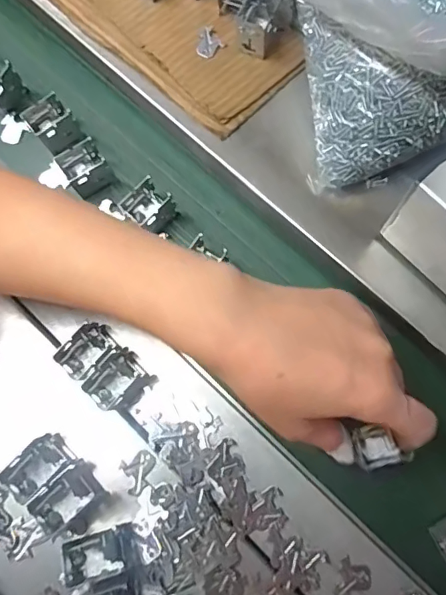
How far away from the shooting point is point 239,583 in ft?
0.971

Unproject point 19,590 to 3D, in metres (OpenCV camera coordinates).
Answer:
(-0.111, 0.160, 0.303)

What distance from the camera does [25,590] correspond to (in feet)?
0.993

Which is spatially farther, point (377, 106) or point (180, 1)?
point (180, 1)

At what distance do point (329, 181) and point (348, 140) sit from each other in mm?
30

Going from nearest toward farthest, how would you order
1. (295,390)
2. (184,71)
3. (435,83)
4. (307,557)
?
(295,390) → (435,83) → (307,557) → (184,71)

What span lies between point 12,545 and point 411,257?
0.288 meters

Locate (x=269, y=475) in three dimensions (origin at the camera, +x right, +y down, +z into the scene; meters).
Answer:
(0.030, 0.107, 0.314)

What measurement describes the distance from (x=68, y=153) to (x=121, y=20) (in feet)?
0.352

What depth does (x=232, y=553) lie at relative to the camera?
297 millimetres

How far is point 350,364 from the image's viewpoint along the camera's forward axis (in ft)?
0.802

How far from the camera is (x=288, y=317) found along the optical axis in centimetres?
24.1

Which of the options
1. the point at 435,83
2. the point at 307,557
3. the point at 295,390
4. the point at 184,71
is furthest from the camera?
the point at 184,71

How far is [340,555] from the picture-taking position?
30.2 centimetres

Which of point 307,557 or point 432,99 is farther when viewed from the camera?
point 307,557

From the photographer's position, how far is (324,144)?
12.23 inches

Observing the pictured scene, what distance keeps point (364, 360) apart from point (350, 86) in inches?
6.49

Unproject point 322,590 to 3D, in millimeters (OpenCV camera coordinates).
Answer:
(59, 166, 298)

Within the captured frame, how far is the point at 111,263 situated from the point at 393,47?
0.615 feet

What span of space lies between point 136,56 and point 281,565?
1.138ft

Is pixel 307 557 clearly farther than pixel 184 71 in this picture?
No

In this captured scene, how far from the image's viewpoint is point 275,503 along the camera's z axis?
1.013 feet

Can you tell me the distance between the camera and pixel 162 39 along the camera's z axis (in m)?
0.349
